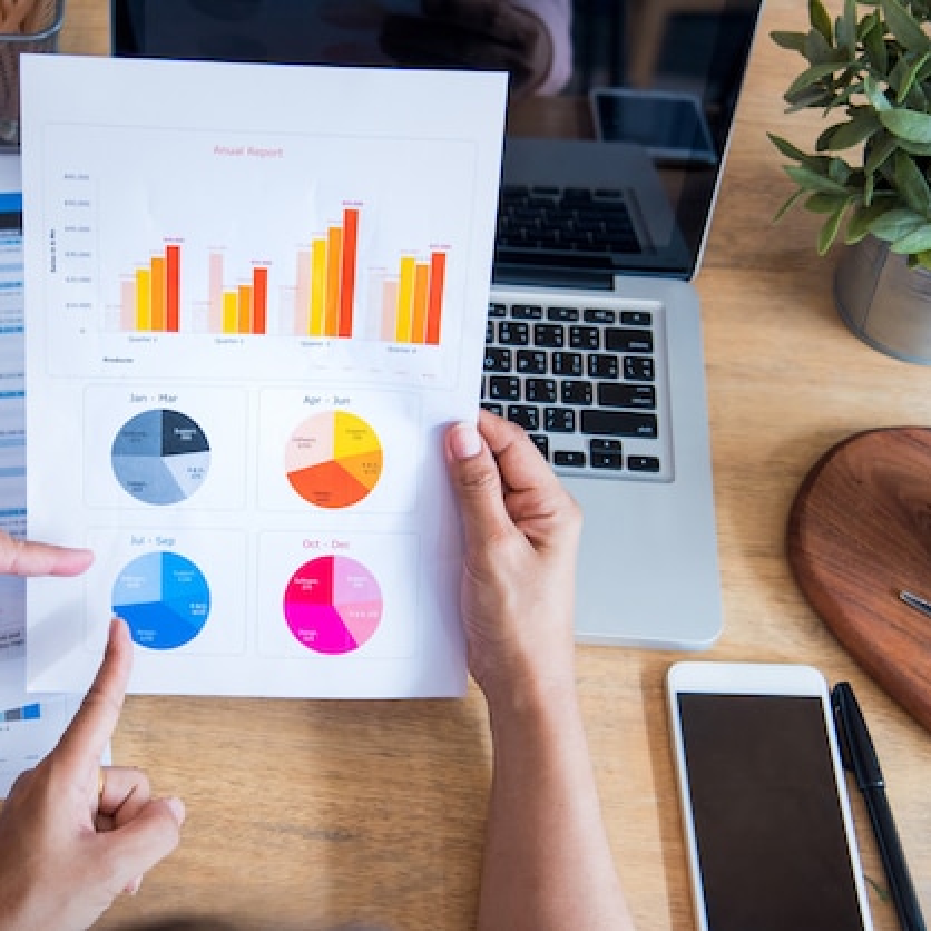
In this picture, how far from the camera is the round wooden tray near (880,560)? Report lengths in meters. ~0.987 m
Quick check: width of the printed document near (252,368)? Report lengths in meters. ~0.210 m
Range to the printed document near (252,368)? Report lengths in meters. ~0.941 m
